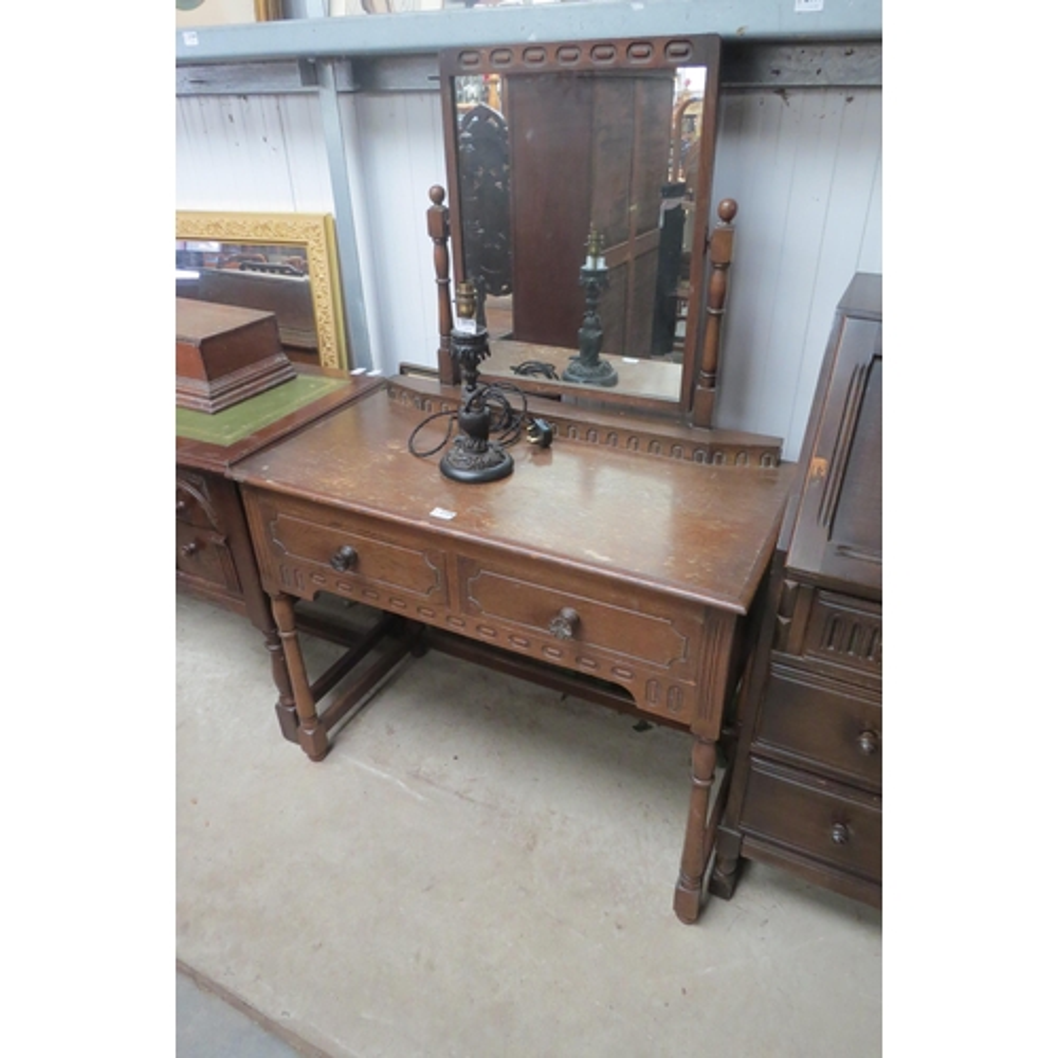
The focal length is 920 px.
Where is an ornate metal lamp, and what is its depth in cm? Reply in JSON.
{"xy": [472, 403], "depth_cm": 155.8}
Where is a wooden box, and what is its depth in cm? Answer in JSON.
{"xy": [225, 354], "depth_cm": 187.9}
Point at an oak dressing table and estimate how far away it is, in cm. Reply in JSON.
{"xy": [621, 460], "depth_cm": 163.5}
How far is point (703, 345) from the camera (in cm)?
160.9
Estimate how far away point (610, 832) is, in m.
1.806
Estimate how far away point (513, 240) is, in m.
1.716
